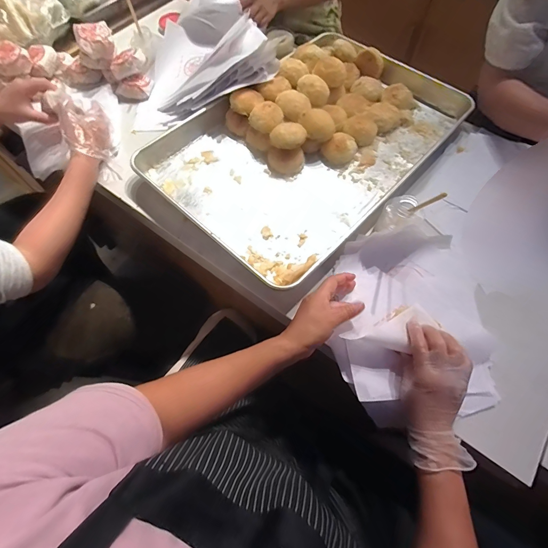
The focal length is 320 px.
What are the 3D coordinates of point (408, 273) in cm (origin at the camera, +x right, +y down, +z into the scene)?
(22.1, -0.1, 52.6)

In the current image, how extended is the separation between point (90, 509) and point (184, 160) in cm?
57.6

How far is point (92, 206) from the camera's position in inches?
44.93

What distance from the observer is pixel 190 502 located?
0.813 ft

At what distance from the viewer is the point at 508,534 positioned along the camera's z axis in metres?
0.87

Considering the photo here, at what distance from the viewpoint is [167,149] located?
0.63 meters

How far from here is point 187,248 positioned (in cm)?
55.6

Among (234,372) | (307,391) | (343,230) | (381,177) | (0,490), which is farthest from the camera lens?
(307,391)

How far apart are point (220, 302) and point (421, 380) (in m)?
0.50

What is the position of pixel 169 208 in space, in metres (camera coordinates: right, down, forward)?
(-0.192, -0.120, 0.588)

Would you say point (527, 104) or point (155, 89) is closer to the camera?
point (527, 104)

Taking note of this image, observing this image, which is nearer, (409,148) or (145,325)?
(409,148)

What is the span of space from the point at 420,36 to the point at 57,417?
1.72m

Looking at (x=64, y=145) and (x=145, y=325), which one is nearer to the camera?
(x=64, y=145)

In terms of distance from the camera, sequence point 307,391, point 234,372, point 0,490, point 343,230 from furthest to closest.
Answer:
point 307,391
point 343,230
point 234,372
point 0,490

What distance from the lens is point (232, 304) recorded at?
783mm

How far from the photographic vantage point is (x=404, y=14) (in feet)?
4.32

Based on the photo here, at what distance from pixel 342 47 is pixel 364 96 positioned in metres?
0.14

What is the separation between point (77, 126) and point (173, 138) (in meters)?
0.16

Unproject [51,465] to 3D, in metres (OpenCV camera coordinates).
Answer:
(-0.160, 0.137, 0.229)

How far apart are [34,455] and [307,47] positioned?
80.9 cm

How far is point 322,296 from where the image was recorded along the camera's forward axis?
1.471ft

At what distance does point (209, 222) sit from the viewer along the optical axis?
1.876 ft
